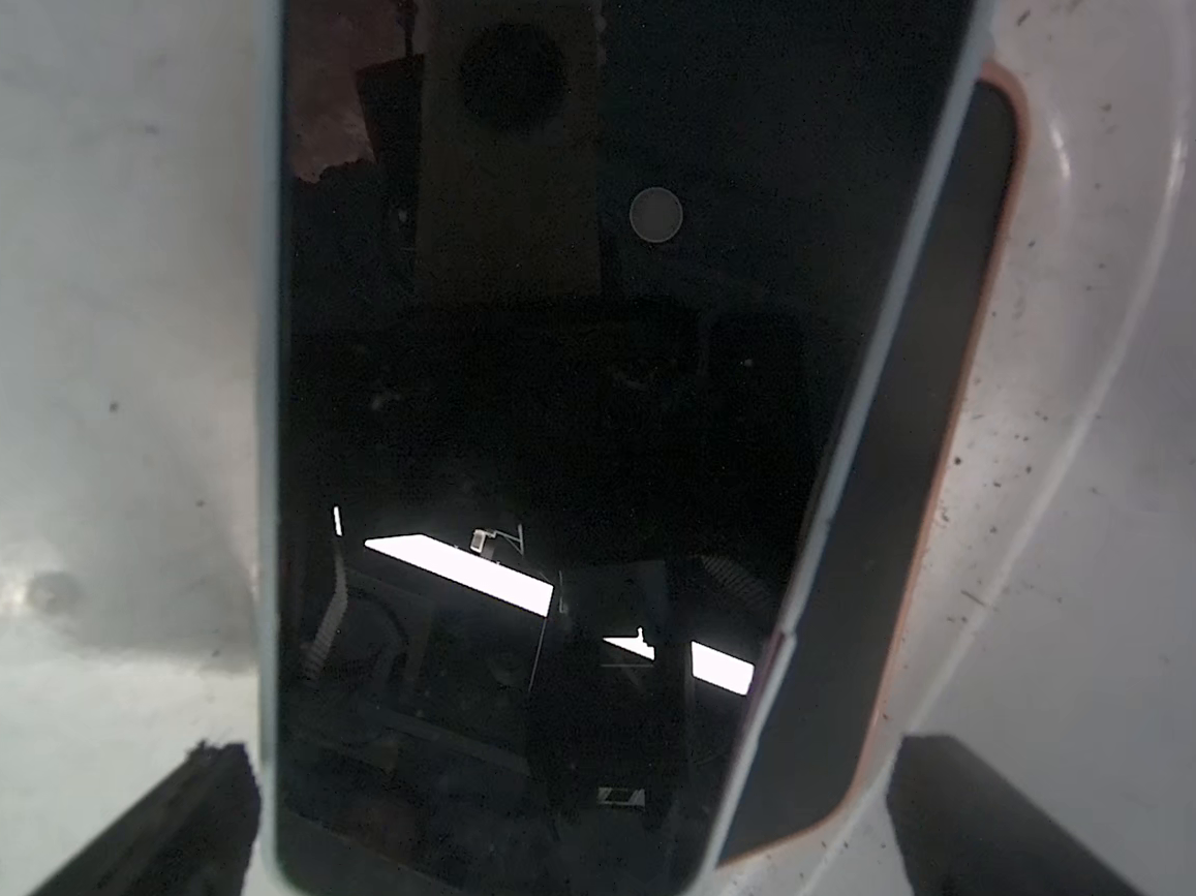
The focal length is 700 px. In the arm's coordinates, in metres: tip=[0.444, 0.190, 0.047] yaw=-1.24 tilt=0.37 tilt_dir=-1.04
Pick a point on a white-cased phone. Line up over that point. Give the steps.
White-cased phone: pixel (592, 300)
Where the gripper would land: (505, 647)
Offset right in the image ≈ 0.007 m
Offset up in the image ≈ 0.062 m
Image right, in the arm's axes = (cos(yaw), sin(yaw)) = (cos(-1.24), sin(-1.24)) = (0.325, -0.946)
Image up, in the arm's axes = (-sin(yaw), cos(yaw)) = (0.946, 0.325)
Move = offset right · image right + offset up · image up = 0.007 · (0.325, -0.946) + 0.062 · (0.946, 0.325) = (0.061, 0.014) m
Target = tip + move = (0.444, 0.190) + (0.061, 0.014) = (0.505, 0.204) m
Length of the move = √(0.061² + 0.014²) = 0.063 m
Lined up before moving (within 0.02 m)? 0.063 ≥ 0.02, so no
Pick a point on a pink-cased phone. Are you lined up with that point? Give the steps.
Pink-cased phone: pixel (937, 460)
Where the gripper would land: (505, 647)
Offset right in the image ≈ 0.078 m
Offset up in the image ≈ 0.027 m
Image right, in the arm's axes = (cos(yaw), sin(yaw)) = (cos(-1.24), sin(-1.24)) = (0.325, -0.946)
Image up, in the arm's axes = (-sin(yaw), cos(yaw)) = (0.946, 0.325)
Move = offset right · image right + offset up · image up = 0.078 · (0.325, -0.946) + 0.027 · (0.946, 0.325) = (0.051, -0.065) m
Target = tip + move = (0.444, 0.190) + (0.051, -0.065) = (0.495, 0.125) m
Length of the move = √(0.051² + (-0.065)²) = 0.083 m
Lined up (within 0.02 m)? 0.083 ≥ 0.02, so no
